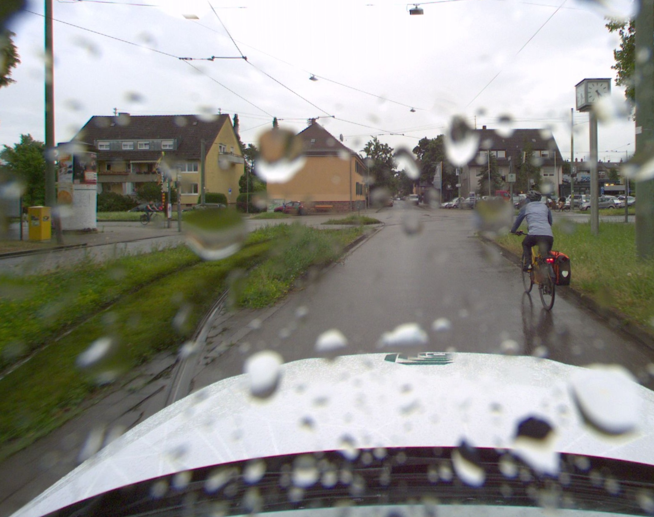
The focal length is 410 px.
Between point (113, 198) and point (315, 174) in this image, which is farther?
point (113, 198)

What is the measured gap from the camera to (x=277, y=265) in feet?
27.7

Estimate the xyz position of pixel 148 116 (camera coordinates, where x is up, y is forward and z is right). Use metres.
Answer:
(19.88, 61.73, -24.28)

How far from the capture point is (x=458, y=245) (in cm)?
1295

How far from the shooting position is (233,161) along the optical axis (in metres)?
59.3

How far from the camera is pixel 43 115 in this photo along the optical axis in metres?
18.9

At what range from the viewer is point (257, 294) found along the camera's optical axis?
651cm

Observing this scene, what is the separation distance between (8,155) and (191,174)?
59.9 ft

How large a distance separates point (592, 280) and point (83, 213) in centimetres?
2152

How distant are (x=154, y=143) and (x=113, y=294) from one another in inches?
2144

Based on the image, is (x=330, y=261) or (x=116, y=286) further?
(x=330, y=261)

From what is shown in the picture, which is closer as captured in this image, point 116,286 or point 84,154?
point 116,286

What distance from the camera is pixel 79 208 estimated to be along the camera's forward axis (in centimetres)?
2111

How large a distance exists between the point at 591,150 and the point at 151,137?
191 feet

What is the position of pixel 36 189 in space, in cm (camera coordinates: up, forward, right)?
(837, 5475, -3243)

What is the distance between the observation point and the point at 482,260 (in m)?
9.70

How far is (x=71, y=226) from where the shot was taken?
2105 cm

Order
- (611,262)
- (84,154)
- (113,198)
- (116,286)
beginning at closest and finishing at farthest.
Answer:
(611,262)
(116,286)
(84,154)
(113,198)

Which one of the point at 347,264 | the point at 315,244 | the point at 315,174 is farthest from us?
the point at 315,174

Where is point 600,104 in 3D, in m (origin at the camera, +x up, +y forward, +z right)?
(4.26, 10.03, 7.80)

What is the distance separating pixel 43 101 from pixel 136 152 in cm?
4029

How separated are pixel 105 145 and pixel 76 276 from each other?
57244mm

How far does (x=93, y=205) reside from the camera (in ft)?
70.8
